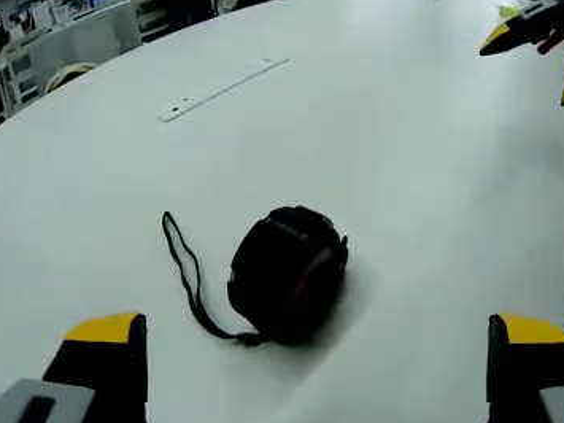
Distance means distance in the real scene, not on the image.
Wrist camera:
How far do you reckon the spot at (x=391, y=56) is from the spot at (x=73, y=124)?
The segment joining the spot at (x=391, y=56) and the spot at (x=73, y=124) has a length of 66.6cm.
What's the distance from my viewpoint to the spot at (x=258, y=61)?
From the viewpoint of this photo, the spot at (x=258, y=61) is 64.7cm away.
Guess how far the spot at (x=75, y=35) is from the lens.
The spot at (x=75, y=35) appears at a camera distance of 92.8cm.
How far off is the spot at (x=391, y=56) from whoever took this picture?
The distance from the camera to the spot at (x=391, y=56) comes out to 59.7cm.
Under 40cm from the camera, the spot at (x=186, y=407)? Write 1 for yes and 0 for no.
1
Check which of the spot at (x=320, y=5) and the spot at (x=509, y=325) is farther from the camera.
Of the spot at (x=320, y=5) and the spot at (x=509, y=325), the camera is farther from the spot at (x=320, y=5).
